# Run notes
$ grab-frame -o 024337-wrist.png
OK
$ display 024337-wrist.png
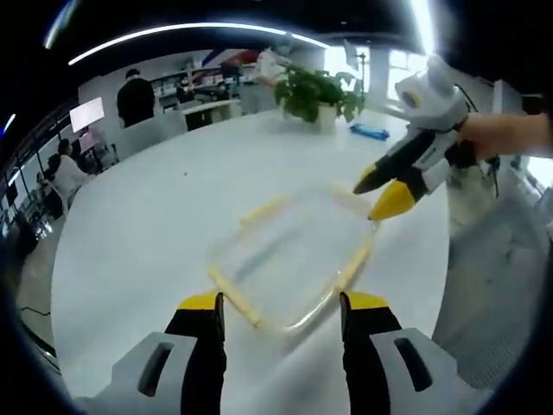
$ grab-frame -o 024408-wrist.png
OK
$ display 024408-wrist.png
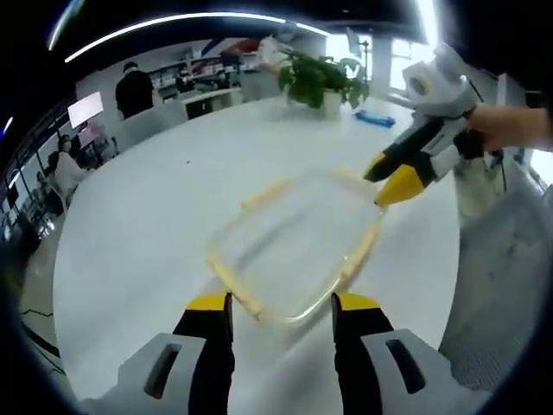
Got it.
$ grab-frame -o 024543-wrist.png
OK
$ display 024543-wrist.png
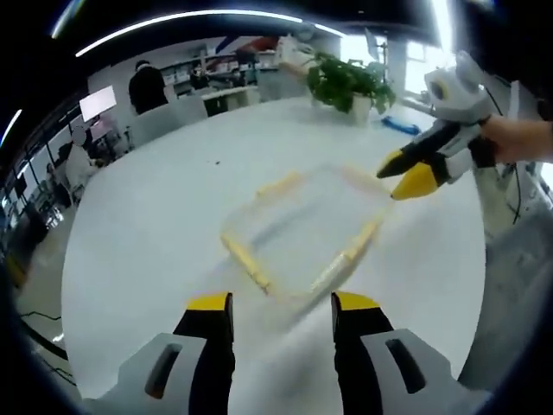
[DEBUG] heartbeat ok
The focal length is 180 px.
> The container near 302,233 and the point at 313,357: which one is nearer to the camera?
the point at 313,357
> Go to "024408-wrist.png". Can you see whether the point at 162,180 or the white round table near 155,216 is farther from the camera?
the point at 162,180
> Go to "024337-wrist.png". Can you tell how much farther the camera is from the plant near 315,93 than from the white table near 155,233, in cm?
30.3 cm
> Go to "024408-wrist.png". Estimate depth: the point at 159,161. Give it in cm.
51.5 cm
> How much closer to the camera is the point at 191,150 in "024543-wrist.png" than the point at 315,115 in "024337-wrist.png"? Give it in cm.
9.3 cm
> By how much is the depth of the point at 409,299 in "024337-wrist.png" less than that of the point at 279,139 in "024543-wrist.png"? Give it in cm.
38.0 cm
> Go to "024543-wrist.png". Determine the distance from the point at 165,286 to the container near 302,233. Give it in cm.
21.7 cm
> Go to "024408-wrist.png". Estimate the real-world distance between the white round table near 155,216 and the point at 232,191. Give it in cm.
17.1 cm
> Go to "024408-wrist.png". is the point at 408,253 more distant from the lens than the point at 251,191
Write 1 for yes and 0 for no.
0
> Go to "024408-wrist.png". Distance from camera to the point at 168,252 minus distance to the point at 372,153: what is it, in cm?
-20.1 cm
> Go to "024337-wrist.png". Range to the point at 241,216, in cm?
32.5 cm
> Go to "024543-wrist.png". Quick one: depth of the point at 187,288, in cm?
20.5 cm
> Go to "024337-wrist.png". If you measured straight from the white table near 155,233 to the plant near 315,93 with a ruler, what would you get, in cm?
68.5 cm
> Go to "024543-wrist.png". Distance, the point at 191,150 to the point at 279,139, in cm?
30.6 cm
